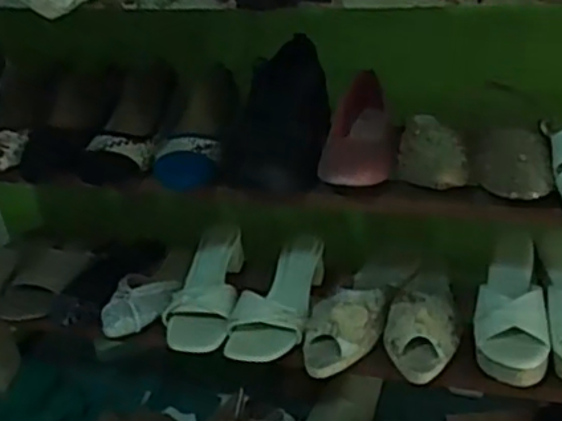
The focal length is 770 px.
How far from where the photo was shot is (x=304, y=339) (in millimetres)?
936

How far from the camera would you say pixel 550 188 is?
76.0cm

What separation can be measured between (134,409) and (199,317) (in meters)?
0.284

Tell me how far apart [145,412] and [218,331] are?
0.295m

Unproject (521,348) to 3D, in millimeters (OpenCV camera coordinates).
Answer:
(267, 154, 851)

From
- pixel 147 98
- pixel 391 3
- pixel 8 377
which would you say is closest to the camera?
pixel 391 3

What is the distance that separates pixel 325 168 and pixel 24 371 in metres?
0.744

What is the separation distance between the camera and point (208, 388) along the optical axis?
1262 mm

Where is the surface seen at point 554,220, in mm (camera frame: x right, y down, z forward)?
(271, 10, 757)

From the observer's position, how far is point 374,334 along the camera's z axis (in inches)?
36.51

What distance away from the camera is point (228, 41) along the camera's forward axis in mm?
1029

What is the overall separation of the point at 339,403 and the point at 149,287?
310 mm

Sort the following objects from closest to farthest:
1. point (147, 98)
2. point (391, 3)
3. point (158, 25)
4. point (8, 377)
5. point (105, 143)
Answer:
point (391, 3) < point (105, 143) < point (147, 98) < point (158, 25) < point (8, 377)

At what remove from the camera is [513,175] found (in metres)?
0.742

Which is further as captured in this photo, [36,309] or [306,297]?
[36,309]

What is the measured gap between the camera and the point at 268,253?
117.2 cm

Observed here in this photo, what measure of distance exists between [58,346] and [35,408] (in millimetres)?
136

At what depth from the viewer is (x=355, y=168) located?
80.3 cm

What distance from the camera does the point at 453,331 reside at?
3.001 ft

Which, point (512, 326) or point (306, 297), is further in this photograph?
point (306, 297)

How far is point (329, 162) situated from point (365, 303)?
7.97 inches

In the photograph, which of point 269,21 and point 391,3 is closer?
point 391,3

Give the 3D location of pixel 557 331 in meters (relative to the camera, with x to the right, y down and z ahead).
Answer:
(0.313, 0.137, 0.867)
